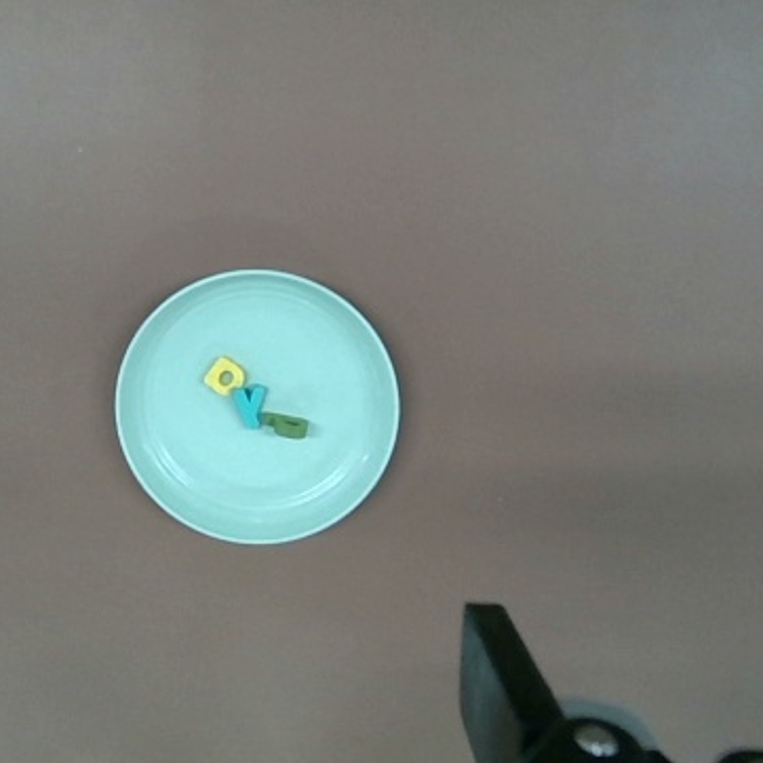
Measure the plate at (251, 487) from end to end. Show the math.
Actual span ≈ 19.9 cm
Edge pixels: (116, 406), (399, 406)
Span in the image = 399 - 116 = 283 px
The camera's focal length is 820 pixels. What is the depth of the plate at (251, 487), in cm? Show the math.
Distance from the camera = focal length · actual span / span in the image = 820 · 19.9 / 283 = 57.7 cm
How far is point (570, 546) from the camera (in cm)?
60.6
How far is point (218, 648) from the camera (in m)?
0.63
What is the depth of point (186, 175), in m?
0.57
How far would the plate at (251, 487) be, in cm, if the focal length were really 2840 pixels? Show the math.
Distance from the camera = focal length · actual span / span in the image = 2840 · 19.9 / 283 = 199.7 cm
